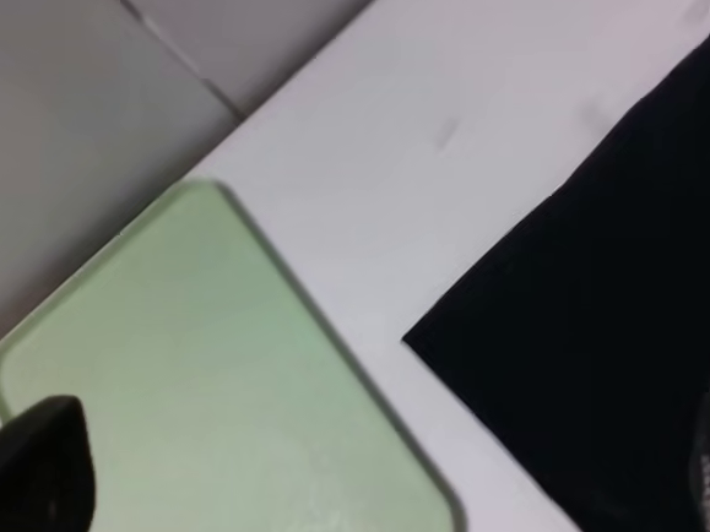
farther object (pixel x=484, y=466 | pixel x=410, y=55): pixel x=410, y=55
pixel x=603, y=510 range from camera: 45.5 cm
pixel x=540, y=244 to pixel x=207, y=329 straight line: 26.4 cm
nearer the camera, pixel x=356, y=3 or pixel x=540, y=244: pixel x=540, y=244
pixel x=205, y=9 depth estimate: 54.7 cm
distance camera to pixel x=207, y=329: 59.1 cm
pixel x=410, y=55 to pixel x=484, y=466 dist: 32.8 cm
